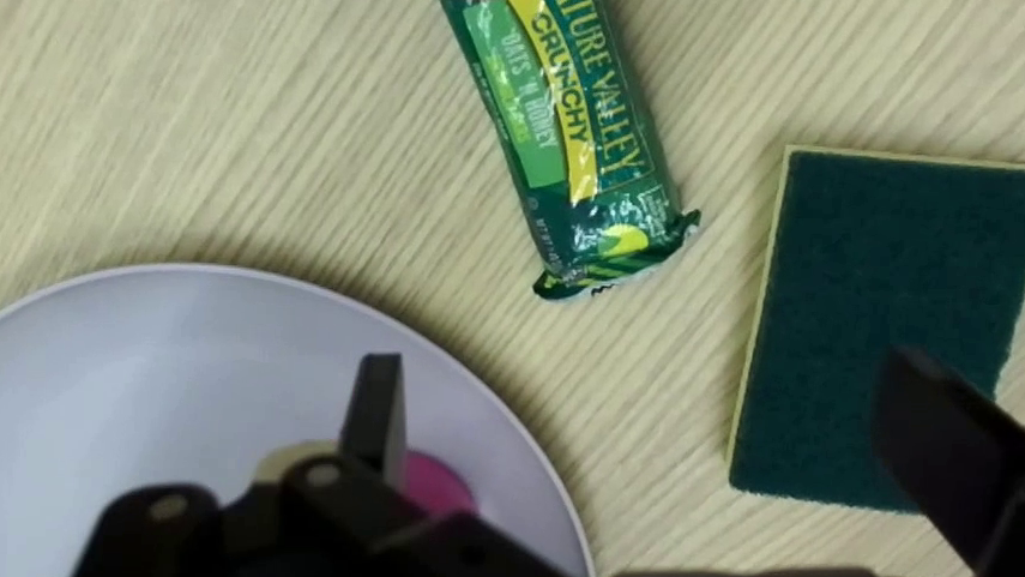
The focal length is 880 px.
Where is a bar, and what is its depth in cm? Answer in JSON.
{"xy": [556, 91], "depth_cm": 23.7}
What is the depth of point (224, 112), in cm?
27.9
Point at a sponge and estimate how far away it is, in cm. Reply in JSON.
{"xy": [888, 296], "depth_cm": 25.3}
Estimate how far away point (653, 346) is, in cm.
28.6
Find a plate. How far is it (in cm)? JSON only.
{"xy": [97, 380], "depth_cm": 30.9}
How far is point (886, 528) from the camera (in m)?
0.30
